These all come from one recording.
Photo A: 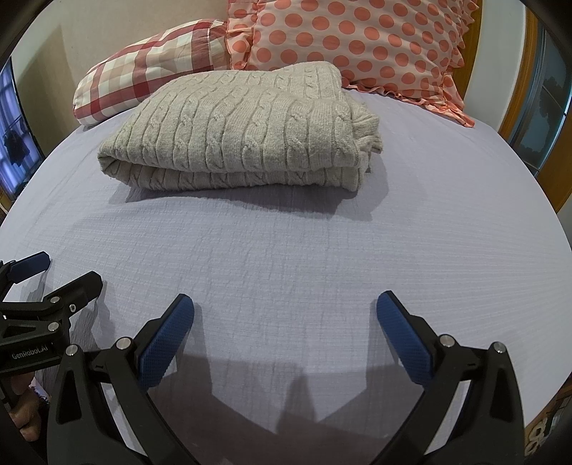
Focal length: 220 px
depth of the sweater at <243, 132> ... 11.9 cm
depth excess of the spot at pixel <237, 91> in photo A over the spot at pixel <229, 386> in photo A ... 4.8 cm
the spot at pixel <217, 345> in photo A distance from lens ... 9.7 cm
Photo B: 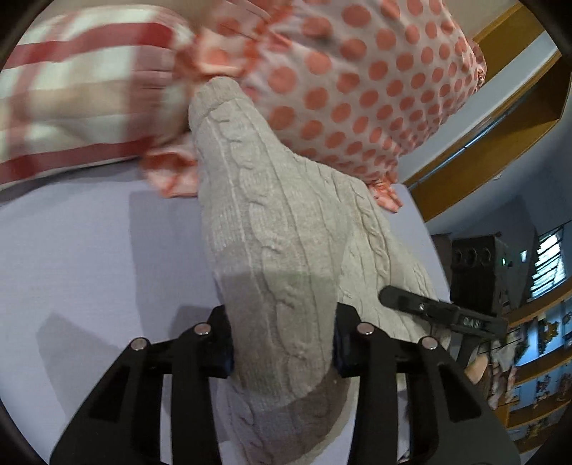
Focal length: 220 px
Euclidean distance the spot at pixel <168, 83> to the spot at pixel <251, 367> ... 20.0 cm
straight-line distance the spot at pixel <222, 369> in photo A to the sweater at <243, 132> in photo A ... 12.9 cm
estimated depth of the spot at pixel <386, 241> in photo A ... 12.9 cm
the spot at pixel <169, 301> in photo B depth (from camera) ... 15.4 cm
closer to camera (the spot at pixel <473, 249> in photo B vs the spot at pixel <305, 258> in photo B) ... The spot at pixel <305, 258> in photo B
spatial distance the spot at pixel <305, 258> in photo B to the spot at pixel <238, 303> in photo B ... 2.8 cm
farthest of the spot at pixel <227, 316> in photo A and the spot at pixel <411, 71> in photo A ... The spot at pixel <411, 71> in photo A
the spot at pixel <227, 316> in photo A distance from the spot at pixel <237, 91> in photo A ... 14.8 cm
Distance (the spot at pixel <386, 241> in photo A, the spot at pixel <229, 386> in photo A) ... 12.2 cm
